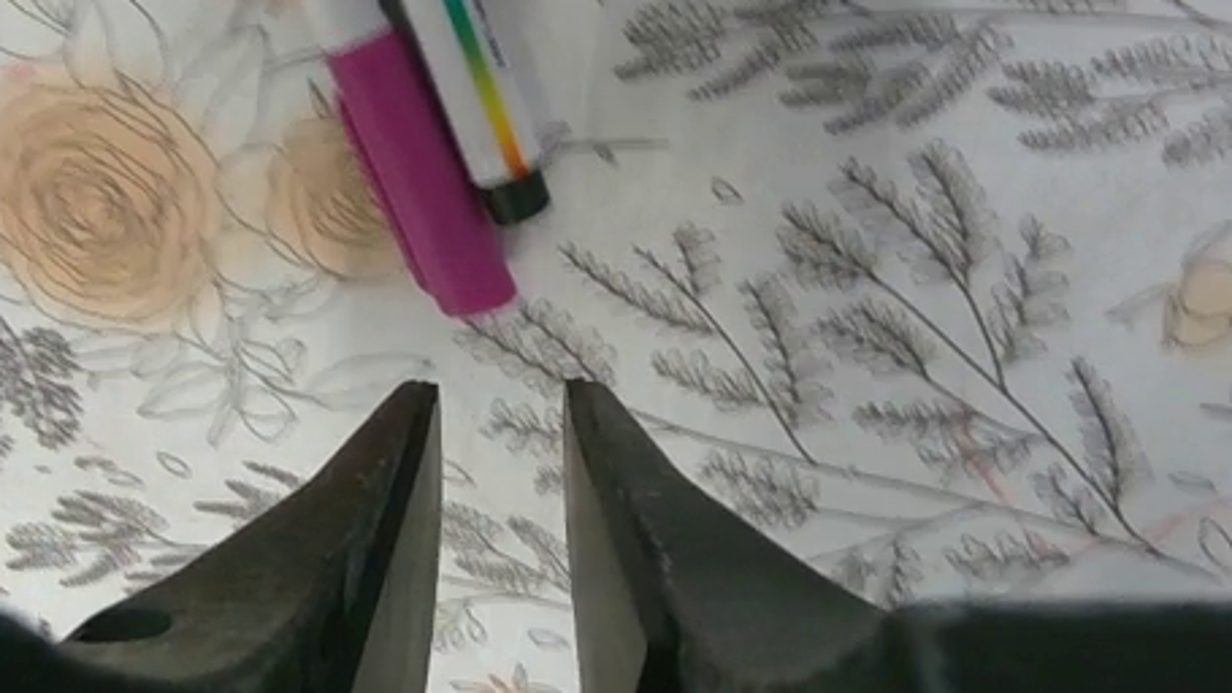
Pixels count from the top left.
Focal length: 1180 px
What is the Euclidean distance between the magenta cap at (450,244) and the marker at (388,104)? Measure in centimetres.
It's about 2.2 centimetres.

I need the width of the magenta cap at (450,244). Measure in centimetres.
I'd say 1.2 centimetres.

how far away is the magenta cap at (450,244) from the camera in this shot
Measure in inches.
6.4 inches.

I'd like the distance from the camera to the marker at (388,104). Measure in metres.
Somewhere near 0.155 metres.

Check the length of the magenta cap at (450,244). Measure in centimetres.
My estimate is 4.1 centimetres.

